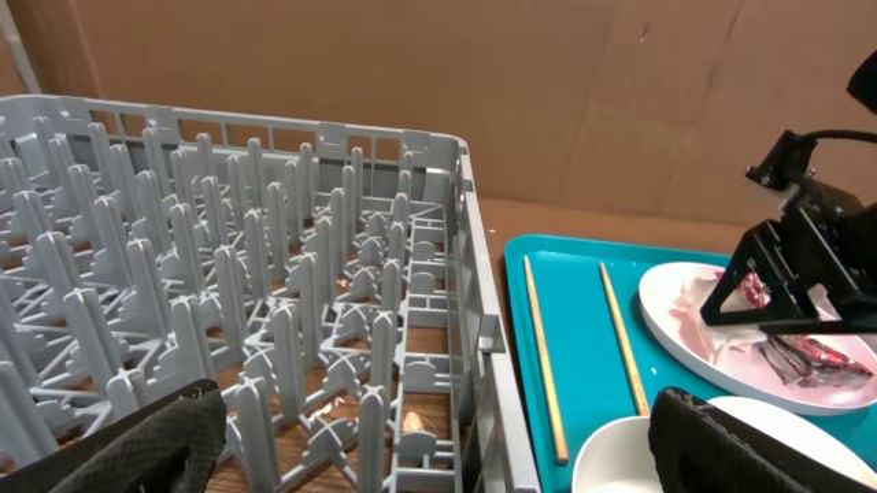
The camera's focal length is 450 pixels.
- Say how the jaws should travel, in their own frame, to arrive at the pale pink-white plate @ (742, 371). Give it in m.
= 0.239 right, then 0.169 down, then 0.199 forward
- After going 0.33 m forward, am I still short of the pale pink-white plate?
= Nope
